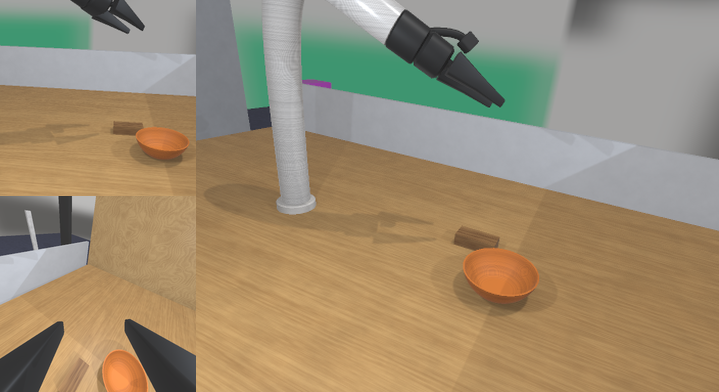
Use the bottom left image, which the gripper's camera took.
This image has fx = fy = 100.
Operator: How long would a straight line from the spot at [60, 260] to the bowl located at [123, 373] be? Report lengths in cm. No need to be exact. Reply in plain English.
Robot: roughly 72 cm
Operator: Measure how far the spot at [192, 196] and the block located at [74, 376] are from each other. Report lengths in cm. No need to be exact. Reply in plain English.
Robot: Looks like 90 cm.
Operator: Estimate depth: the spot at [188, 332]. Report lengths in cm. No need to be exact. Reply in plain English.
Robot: I'd say 55 cm.
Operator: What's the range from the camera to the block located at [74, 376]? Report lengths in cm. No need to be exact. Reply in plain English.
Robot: Maybe 29 cm.
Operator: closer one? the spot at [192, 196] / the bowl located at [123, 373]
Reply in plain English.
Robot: The bowl located at [123, 373] is the nearer one.
